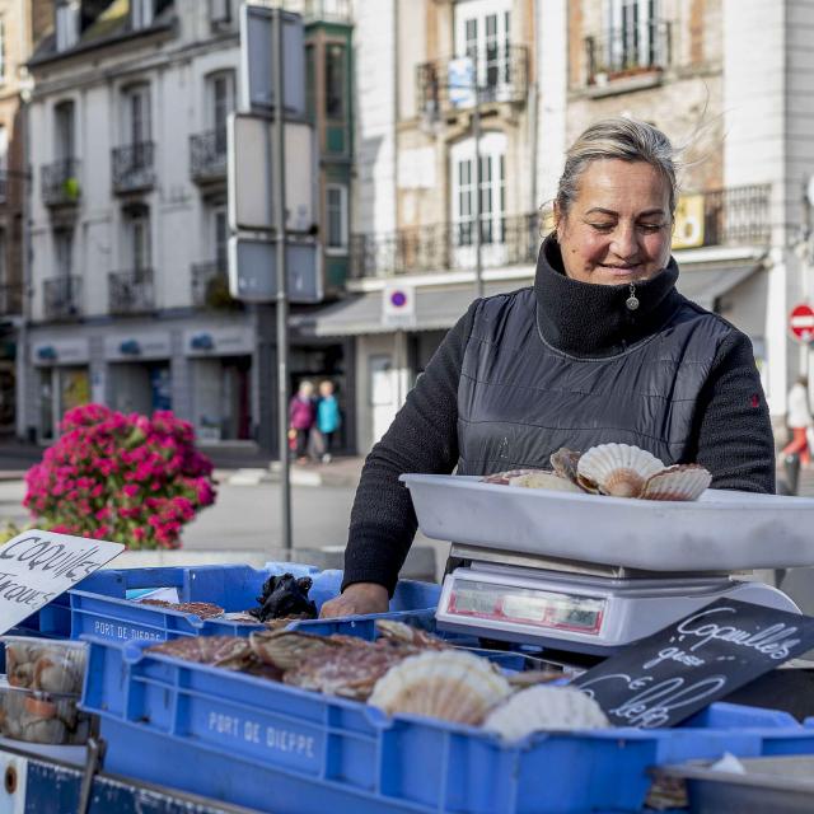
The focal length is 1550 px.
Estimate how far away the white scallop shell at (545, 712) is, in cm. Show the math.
Edge pixels: (482, 726), (603, 711)
Actual span ≈ 14.4 cm
Apparent span = √((603 - 482)² + (726 - 711)²) = 122 px
Depth = focal length · actual span / apparent span = 1550 · 14.4 / 122 = 183.0 cm
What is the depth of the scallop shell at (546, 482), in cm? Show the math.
Edge pixels: (509, 481), (583, 491)
Actual span ≈ 12.4 cm
Apparent span = √((583 - 509)² + (491 - 481)²) = 75 px
Depth = focal length · actual span / apparent span = 1550 · 12.4 / 75 = 256.3 cm
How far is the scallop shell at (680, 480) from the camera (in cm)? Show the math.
Edge pixels: (645, 483), (710, 483)
Actual span ≈ 10.2 cm
Apparent span = 710 - 645 = 65 px
Depth = focal length · actual span / apparent span = 1550 · 10.2 / 65 = 243.2 cm
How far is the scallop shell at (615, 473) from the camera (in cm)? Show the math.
Edge pixels: (578, 458), (664, 469)
Actual span ≈ 13.8 cm
Apparent span = √((664 - 578)² + (469 - 458)²) = 87 px
Depth = focal length · actual span / apparent span = 1550 · 13.8 / 87 = 245.9 cm
